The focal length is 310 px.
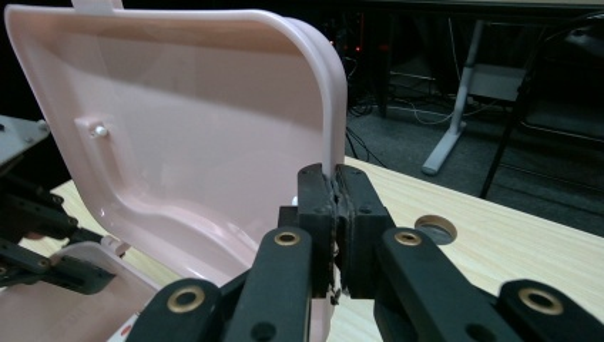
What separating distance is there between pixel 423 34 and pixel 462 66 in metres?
0.340

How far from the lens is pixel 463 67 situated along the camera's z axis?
55.50 inches

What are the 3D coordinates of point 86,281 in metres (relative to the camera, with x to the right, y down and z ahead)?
(-0.158, 0.082, 0.226)

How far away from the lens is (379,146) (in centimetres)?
163.5

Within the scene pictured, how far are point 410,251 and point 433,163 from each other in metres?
1.488

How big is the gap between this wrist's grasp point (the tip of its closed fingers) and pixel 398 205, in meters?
0.334

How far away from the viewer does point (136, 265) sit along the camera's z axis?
37.3 cm

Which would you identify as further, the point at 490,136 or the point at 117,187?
the point at 490,136

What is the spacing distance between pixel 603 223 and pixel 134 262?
1523 mm

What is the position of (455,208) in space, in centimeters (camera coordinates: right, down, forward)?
(20.3, 5.1, 40.7)

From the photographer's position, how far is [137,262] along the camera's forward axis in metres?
0.376

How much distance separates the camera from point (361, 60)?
6.425 ft

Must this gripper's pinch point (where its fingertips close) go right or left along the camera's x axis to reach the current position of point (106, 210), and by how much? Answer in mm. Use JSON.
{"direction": "left", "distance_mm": 168}

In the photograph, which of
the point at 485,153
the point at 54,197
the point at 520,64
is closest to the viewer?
the point at 54,197

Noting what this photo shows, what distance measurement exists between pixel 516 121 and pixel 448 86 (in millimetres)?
950

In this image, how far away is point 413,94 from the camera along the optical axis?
6.716ft

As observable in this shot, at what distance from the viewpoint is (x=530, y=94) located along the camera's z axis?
99.7cm

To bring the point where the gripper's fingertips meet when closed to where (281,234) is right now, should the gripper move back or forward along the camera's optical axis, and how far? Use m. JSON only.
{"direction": "back", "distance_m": 0.041}

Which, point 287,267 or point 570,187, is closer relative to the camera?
point 287,267

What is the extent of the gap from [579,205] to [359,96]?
126.6 centimetres

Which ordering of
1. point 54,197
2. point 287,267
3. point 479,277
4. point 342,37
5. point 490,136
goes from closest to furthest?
point 287,267 → point 54,197 → point 479,277 → point 490,136 → point 342,37

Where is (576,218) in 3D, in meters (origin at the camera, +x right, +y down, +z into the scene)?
(1.038, 0.182, 1.162)

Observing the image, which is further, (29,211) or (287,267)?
(29,211)

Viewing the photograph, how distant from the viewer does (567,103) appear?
3.133ft

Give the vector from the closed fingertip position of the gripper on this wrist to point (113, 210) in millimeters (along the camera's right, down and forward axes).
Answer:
(-163, 26, 139)

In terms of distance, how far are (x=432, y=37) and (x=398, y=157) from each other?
0.771 metres

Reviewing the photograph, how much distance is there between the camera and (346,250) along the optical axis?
3.09 inches
